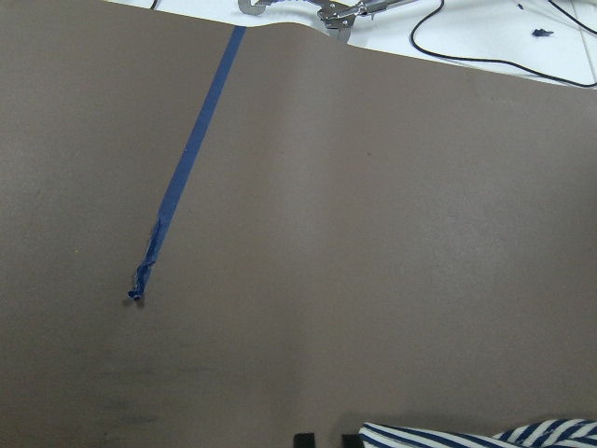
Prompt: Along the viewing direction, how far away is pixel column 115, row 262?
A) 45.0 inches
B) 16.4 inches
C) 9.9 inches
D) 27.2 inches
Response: C)

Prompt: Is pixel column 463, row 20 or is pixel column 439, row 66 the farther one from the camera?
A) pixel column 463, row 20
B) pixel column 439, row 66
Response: A)

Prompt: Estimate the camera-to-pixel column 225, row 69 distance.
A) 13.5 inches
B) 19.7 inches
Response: A)

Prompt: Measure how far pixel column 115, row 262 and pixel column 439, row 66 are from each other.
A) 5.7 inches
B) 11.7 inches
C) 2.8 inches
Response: B)

